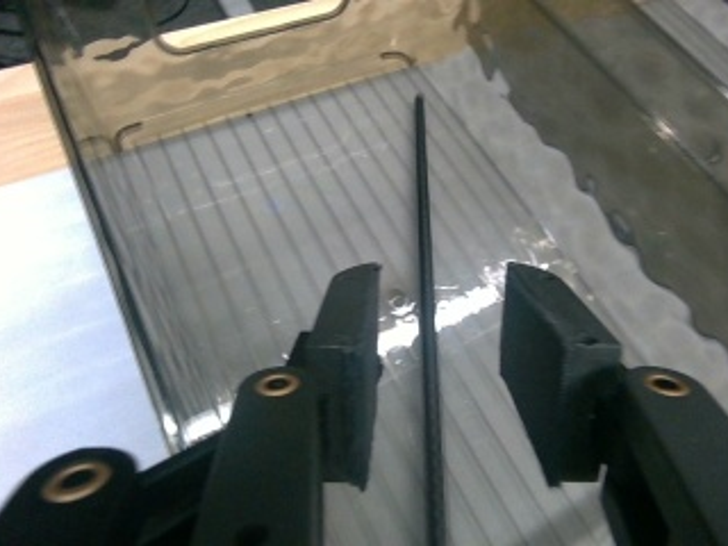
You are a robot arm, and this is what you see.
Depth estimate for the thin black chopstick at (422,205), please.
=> 21.2 cm
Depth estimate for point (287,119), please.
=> 23.2 cm
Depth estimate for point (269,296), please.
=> 19.1 cm
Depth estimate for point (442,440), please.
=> 16.8 cm
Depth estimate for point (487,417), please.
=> 17.2 cm
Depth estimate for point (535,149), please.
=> 20.1 cm
